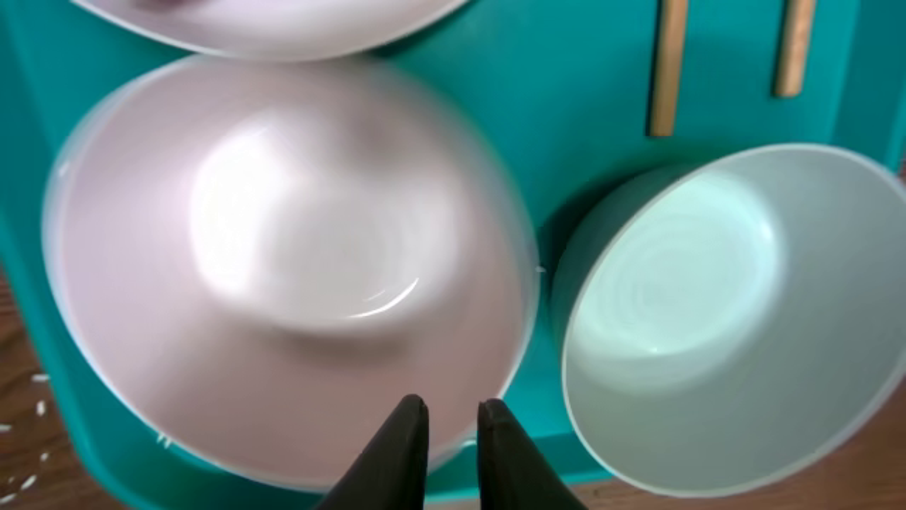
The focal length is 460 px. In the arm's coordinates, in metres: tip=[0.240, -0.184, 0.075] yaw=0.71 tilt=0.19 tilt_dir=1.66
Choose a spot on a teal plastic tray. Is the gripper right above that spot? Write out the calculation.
Teal plastic tray: at (540, 63)
Going straight down, the gripper lands at: (429, 294)
Gap right in the picture: about 0.038 m
Gap up in the picture: about 0.077 m
Picture right, in the arm's axes = (cos(yaw), sin(yaw)) = (cos(0.71), sin(0.71)) = (0.758, 0.652)
Picture up, in the arm's axes = (-sin(yaw), cos(yaw)) = (-0.652, 0.758)
Move = gap right * picture right + gap up * picture up = 0.038 * (0.758, 0.652) + 0.077 * (-0.652, 0.758) = (-0.021, 0.083) m
New position = tip + move = (0.240, -0.184) + (-0.021, 0.083) = (0.219, -0.101) m
Length of the move = sqrt((-0.021)^2 + 0.083^2) = 0.086 m
Lined up (within 0.02 m)? 0.086 >= 0.02, so no
